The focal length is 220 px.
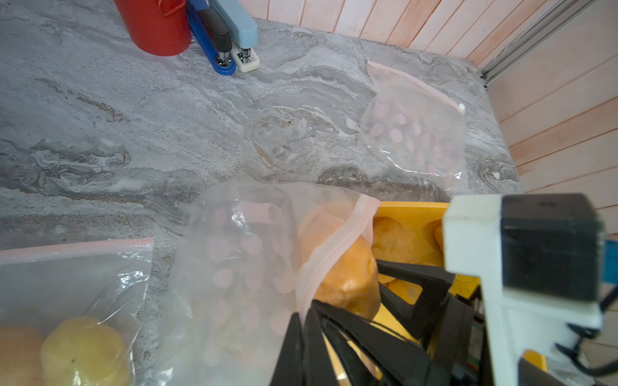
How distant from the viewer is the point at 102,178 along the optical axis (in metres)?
0.28

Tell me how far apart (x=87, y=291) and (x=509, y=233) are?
367 mm

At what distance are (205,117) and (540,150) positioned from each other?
73.4cm

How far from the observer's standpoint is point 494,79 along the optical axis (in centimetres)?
58.4

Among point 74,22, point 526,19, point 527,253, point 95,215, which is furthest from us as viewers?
point 526,19

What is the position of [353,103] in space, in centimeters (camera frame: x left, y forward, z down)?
(-9.8, 42.3, -17.3)

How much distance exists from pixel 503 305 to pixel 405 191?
35.1 centimetres

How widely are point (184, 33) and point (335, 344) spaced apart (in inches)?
17.24

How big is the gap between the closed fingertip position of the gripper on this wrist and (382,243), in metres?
0.22

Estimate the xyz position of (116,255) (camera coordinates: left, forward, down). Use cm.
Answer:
(22.4, 25.8, 6.5)

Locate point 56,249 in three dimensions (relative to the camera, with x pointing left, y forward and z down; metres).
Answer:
(0.277, 0.242, 0.054)

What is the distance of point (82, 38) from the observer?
0.32 meters

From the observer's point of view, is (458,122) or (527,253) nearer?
(527,253)

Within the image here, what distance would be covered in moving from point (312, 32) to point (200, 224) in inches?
16.32

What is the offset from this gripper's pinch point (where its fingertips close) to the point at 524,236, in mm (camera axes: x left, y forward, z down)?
(-71, -26, -39)

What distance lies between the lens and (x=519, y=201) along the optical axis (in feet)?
0.27

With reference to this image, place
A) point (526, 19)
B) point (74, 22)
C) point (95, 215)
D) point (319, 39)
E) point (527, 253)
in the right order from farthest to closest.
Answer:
1. point (526, 19)
2. point (319, 39)
3. point (74, 22)
4. point (95, 215)
5. point (527, 253)

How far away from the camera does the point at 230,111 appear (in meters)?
0.35

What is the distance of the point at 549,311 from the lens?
64 millimetres

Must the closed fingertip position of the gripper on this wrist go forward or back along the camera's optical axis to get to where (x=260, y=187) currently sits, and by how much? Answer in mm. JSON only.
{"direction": "forward", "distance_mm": 223}

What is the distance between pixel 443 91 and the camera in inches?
20.02

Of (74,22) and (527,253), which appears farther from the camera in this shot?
(74,22)

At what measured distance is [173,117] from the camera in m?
0.32

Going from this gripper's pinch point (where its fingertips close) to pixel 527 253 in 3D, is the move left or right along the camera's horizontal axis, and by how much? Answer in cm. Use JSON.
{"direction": "right", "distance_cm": 7.1}

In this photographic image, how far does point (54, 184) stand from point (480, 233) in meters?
0.41

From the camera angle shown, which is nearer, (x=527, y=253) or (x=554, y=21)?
(x=527, y=253)

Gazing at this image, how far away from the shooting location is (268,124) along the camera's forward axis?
360mm
